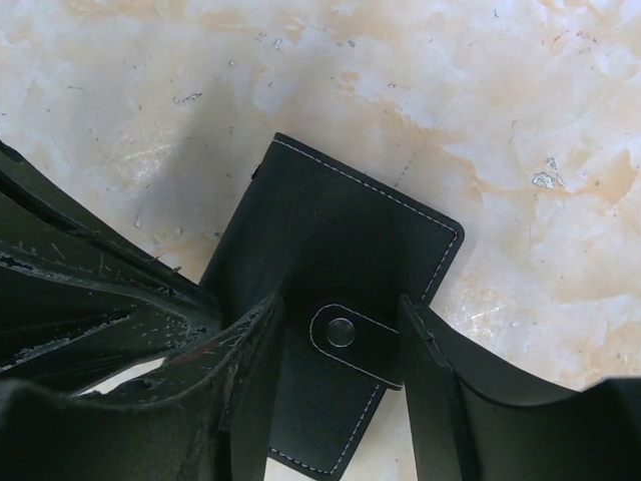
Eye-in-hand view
how much further is the spot at pixel (173, 236) than the spot at pixel (414, 402) from the cam
2.3 in
Is the spot at pixel (381, 88) more distant from the camera than 4.7 in? Write 1 for yes and 0 for no.
1
Based on this photo, what's the distance between the spot at pixel (173, 236) and the spot at pixel (414, 402)?
4.4 in
In this picture, how far from the camera is the spot at pixel (470, 100)?
6.3 in
please estimate depth for the spot at pixel (221, 102)
6.7 in
6 in — is the spot at pixel (461, 365) closer than that to the camera? Write 1 for yes and 0 for no.
1
I'd like the distance from the camera to the spot at pixel (590, 117).
6.1 in
The spot at pixel (221, 102) to the spot at pixel (381, 88), how far?
2.4 in
